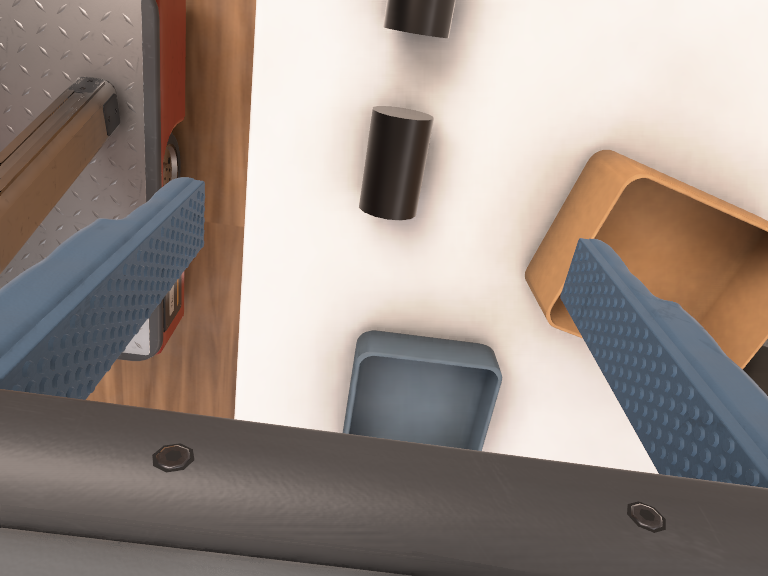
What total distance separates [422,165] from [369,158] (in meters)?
0.03

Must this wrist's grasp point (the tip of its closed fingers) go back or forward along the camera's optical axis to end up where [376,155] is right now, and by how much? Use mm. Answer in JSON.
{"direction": "forward", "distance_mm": 91}

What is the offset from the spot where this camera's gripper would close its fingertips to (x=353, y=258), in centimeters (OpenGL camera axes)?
(-2.0, 0.1, -14.8)

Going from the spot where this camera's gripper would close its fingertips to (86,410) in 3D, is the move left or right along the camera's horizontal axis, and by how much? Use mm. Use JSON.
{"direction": "left", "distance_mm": 40}

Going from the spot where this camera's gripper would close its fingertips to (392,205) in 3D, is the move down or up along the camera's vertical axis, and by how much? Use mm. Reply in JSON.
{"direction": "up", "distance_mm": 26}

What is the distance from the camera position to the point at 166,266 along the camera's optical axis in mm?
171

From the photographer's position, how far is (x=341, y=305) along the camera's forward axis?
36.9 cm

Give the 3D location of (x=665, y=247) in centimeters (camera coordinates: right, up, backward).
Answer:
(16.8, 2.4, -35.3)

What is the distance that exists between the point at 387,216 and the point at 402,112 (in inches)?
2.09

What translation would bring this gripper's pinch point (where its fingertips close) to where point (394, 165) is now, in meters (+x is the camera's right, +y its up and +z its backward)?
(0.003, 0.045, -0.089)

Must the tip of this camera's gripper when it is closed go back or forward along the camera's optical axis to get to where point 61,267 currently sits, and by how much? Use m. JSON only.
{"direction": "back", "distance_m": 0.078}

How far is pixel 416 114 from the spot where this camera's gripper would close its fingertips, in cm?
12.0

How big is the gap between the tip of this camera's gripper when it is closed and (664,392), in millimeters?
102

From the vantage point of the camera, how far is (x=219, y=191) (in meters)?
1.07

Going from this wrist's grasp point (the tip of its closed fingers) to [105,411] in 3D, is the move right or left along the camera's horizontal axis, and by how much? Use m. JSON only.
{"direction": "left", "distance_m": 0.038}

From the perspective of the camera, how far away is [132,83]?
0.81 metres

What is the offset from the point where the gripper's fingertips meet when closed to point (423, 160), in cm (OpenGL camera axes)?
(1.8, 4.9, -9.7)

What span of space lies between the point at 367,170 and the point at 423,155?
3.0cm

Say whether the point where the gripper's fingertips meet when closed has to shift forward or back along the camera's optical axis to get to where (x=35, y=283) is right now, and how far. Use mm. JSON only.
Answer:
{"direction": "back", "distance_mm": 86}

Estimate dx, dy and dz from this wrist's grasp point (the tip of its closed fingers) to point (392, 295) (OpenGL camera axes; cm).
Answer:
(0.3, -2.1, -15.9)
